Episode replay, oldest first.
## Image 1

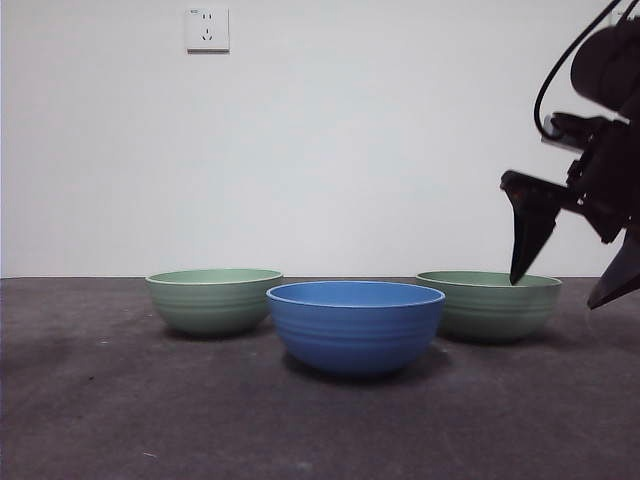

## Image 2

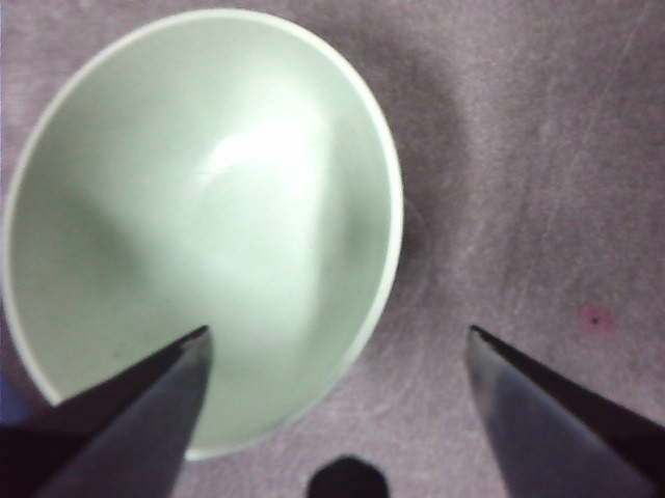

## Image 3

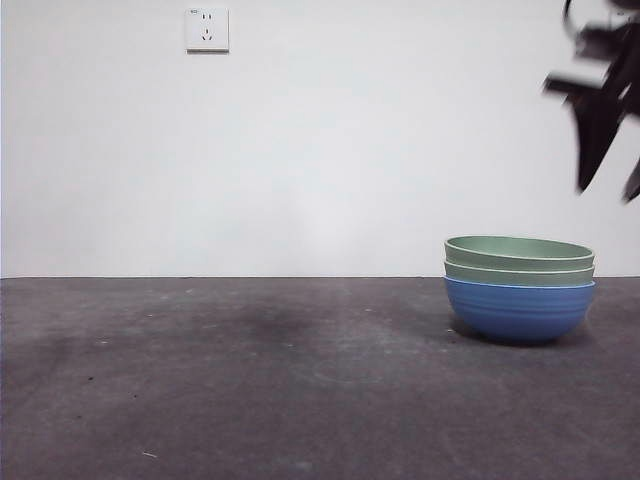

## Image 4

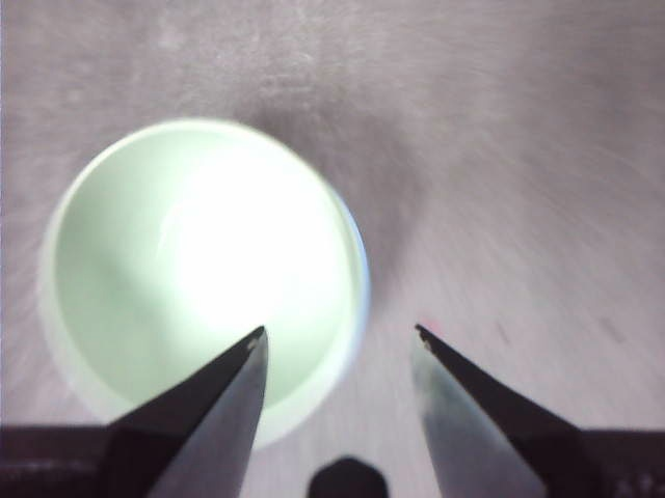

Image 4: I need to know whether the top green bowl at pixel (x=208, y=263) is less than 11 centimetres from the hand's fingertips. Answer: nope
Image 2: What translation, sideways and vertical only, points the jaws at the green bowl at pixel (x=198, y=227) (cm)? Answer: left: 6.3 centimetres and up: 0.5 centimetres
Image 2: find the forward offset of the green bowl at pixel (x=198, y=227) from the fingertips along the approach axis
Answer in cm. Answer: ~8.2 centimetres
